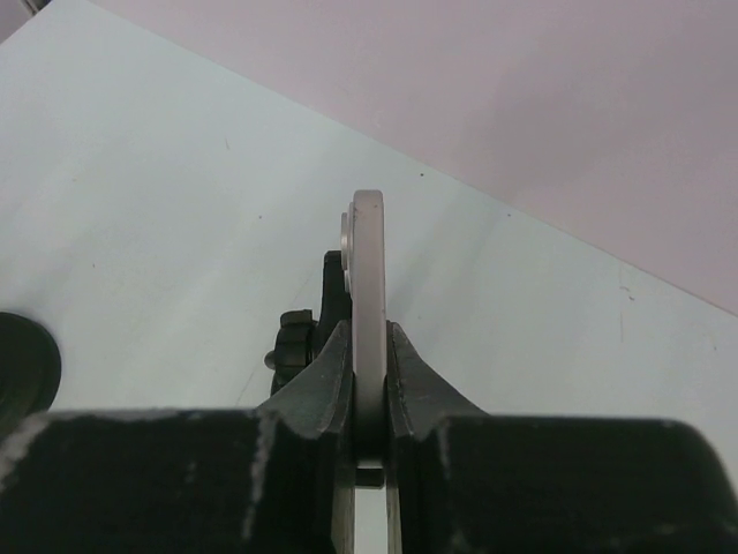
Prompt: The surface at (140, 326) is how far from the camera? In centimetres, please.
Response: The camera is 36.9 centimetres from the surface at (140, 326).

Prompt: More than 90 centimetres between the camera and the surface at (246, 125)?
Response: nope

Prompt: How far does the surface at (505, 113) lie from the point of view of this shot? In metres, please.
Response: It's about 0.331 metres away.

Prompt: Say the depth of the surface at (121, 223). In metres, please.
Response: Around 0.400 metres.

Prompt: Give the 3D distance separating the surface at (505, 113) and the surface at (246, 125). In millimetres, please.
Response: The distance is about 250 millimetres.

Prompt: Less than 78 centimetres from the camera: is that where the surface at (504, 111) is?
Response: yep

